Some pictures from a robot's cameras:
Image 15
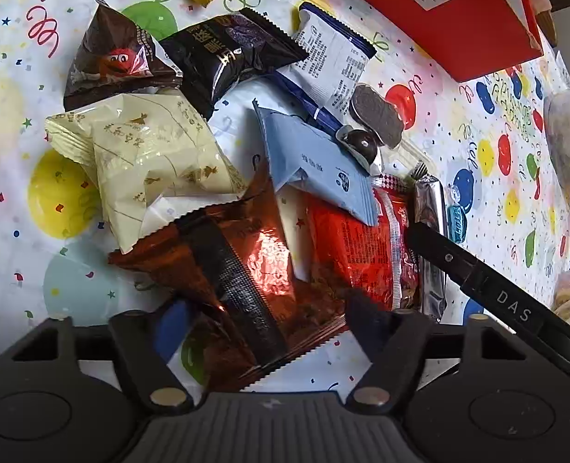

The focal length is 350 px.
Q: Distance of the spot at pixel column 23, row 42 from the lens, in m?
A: 0.127 m.
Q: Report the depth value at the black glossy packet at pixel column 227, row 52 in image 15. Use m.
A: 0.156 m.
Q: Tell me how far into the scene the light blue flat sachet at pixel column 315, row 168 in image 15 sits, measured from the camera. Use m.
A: 0.179 m.
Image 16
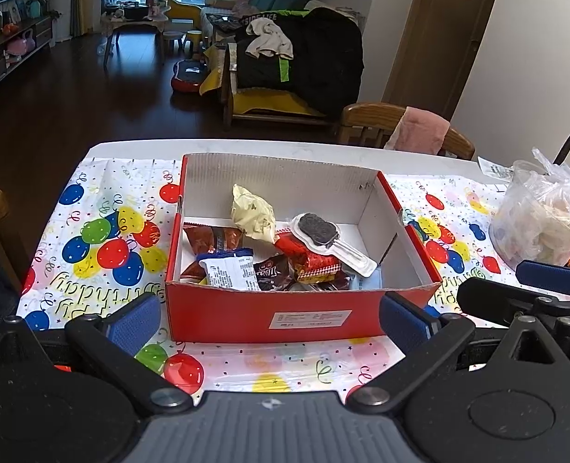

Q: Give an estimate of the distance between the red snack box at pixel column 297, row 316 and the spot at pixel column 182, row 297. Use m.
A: 0.114 m.
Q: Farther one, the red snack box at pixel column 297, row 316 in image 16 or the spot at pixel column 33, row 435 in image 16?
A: The red snack box at pixel column 297, row 316 in image 16.
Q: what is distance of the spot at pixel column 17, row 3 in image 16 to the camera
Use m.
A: 2.282 m.
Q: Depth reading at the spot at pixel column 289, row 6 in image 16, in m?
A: 2.659 m.
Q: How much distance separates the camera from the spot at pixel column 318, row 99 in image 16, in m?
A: 2.039 m.
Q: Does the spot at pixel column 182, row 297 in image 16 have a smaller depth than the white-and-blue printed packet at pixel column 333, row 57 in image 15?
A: No.
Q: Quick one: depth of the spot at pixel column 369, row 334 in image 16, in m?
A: 0.399 m.
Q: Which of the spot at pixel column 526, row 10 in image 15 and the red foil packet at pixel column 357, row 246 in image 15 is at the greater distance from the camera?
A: The spot at pixel column 526, row 10 in image 15.
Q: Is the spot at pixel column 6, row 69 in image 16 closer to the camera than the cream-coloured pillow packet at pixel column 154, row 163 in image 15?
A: No.
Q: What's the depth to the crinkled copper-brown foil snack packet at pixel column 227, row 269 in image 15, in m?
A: 0.139 m.
